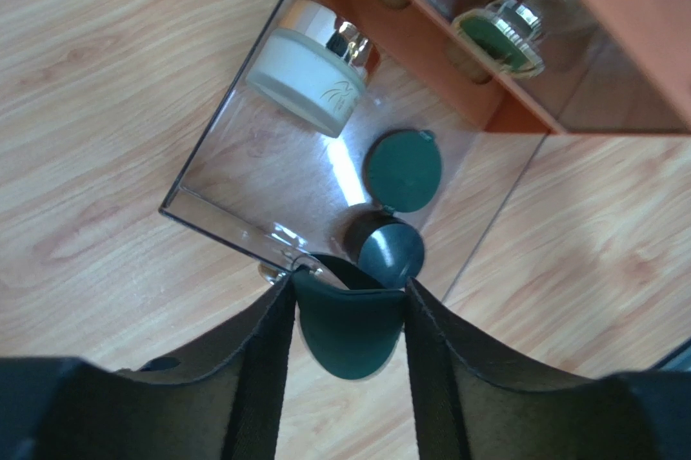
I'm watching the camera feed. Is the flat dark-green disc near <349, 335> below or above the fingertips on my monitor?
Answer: Below
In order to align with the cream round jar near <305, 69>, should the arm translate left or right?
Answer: Left
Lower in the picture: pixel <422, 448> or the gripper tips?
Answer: Pixel <422, 448>
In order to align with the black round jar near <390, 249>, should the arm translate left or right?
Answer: Right
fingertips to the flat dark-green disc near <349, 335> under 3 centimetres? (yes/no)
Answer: Yes
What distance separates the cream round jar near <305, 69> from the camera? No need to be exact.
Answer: 19 centimetres
